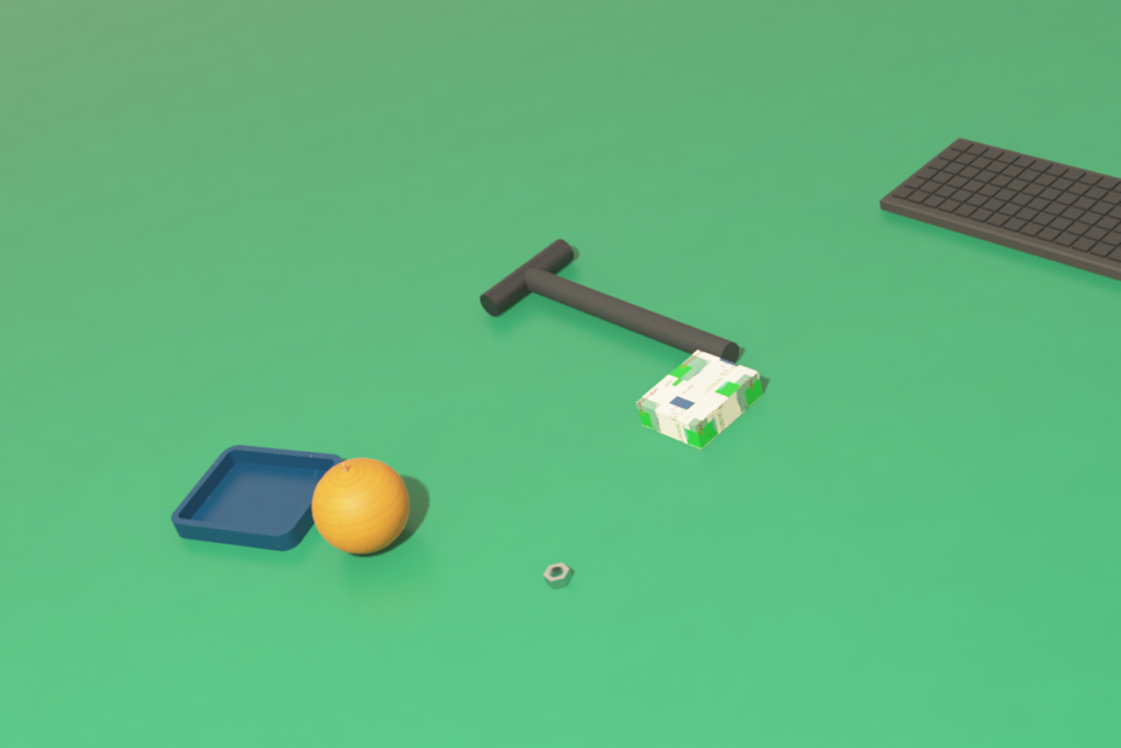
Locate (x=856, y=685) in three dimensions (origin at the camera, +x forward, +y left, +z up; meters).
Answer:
(1.286, -0.215, -0.226)

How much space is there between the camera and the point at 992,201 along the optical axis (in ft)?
5.613

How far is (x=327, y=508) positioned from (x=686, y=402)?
32.5 cm

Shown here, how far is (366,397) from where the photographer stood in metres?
1.741

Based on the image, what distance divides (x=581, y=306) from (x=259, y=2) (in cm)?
113.1

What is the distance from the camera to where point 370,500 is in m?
1.500

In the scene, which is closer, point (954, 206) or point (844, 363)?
point (844, 363)

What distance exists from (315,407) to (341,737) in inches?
17.88

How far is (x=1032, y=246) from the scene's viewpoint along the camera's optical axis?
1644 mm

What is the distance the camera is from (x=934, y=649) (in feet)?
4.249

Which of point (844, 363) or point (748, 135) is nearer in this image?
point (844, 363)

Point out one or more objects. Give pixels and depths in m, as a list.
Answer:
- hammer (598, 304): 1.728 m
- tray (254, 497): 1.649 m

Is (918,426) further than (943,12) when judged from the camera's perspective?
No

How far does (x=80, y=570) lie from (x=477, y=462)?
1.250ft

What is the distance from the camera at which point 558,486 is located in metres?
1.555

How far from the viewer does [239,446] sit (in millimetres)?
1695

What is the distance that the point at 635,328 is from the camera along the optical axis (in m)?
1.695

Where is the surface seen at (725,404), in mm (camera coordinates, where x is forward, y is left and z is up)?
(1551, -145, -26)
